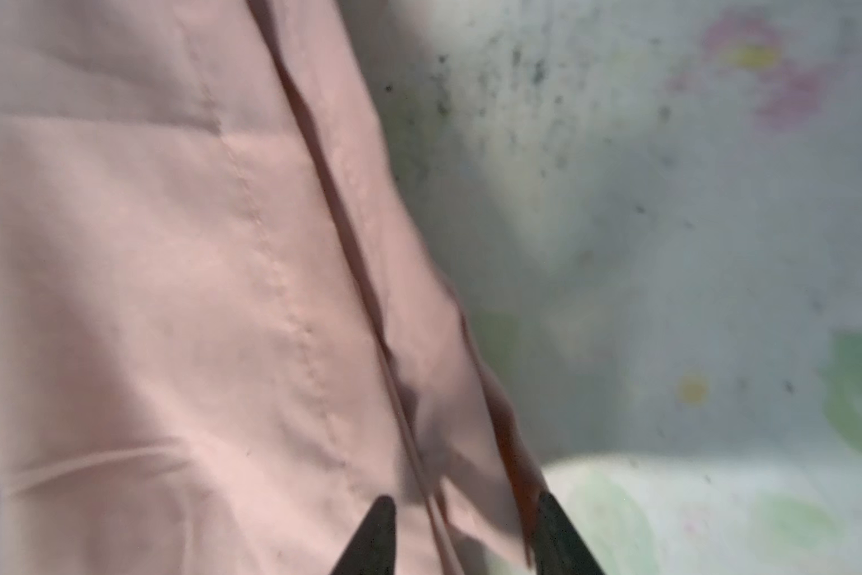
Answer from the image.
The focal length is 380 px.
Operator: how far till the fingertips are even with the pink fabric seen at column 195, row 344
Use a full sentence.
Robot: Depth-wise, along the approach, the pink fabric seen at column 195, row 344 lies in front of the fingers by 0.7 inches.
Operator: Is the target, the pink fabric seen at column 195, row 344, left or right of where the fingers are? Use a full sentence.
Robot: The pink fabric seen at column 195, row 344 lies to the gripper's left.
